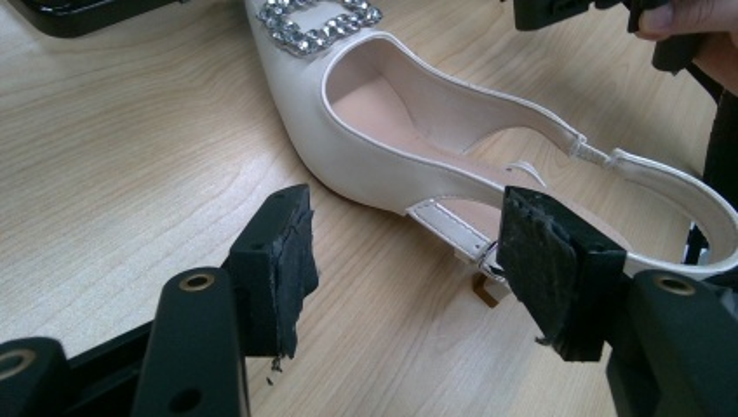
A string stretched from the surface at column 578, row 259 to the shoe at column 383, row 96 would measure 16.5 cm.
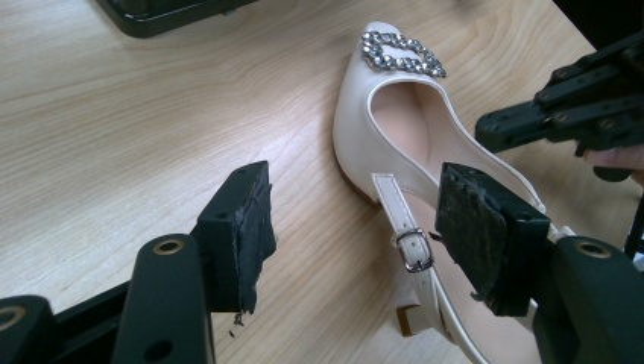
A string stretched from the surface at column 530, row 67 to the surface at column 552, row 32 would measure 10.1 cm.
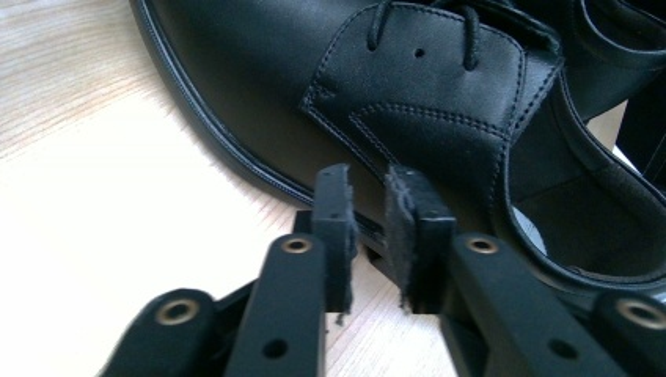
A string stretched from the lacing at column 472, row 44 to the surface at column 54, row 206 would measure 16.8 cm.
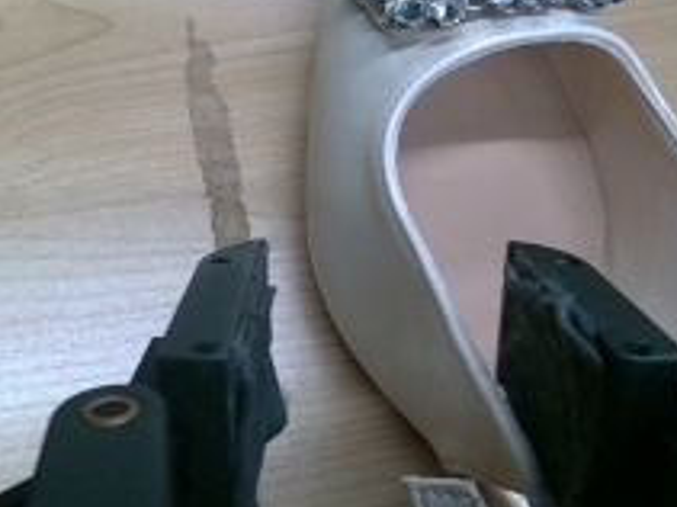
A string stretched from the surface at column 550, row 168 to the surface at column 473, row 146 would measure 2.0 cm.
